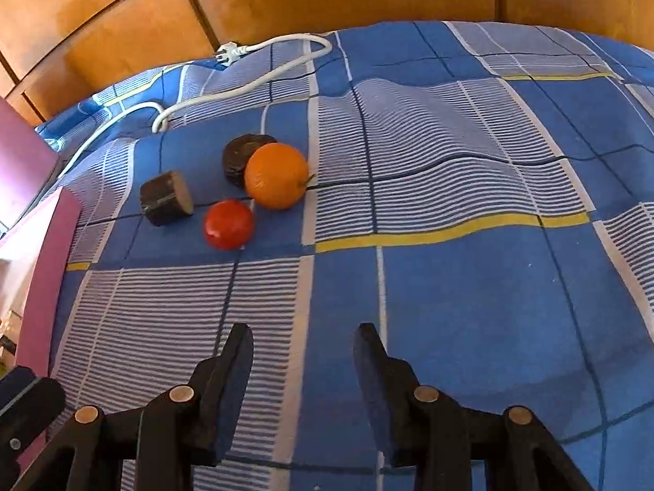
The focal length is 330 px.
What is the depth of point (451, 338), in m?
0.12
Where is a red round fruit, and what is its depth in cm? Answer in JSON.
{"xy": [229, 225], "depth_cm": 17.4}
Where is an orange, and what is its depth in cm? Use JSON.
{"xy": [276, 169], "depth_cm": 17.3}
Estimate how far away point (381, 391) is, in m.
0.08
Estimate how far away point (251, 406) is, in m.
0.13
